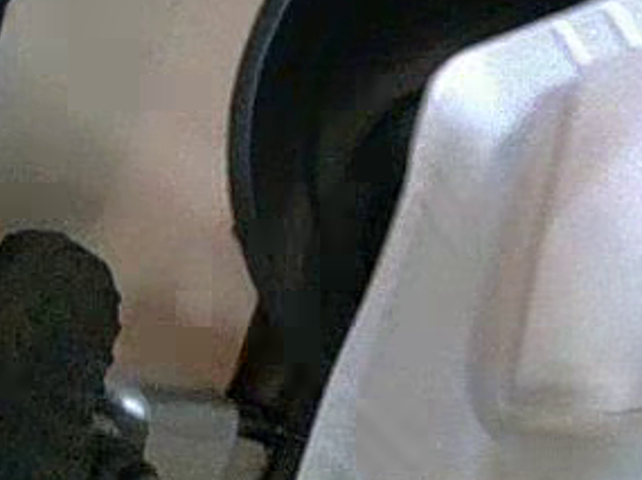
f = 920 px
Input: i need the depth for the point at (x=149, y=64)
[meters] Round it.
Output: 0.64 meters
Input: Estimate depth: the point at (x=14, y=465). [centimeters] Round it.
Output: 7 centimeters
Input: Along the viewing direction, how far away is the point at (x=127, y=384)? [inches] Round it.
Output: 13 inches
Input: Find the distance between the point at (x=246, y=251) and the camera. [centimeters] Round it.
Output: 34 centimeters
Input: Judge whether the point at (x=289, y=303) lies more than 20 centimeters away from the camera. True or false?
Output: True
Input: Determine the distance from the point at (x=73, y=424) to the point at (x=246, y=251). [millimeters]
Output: 251 millimeters
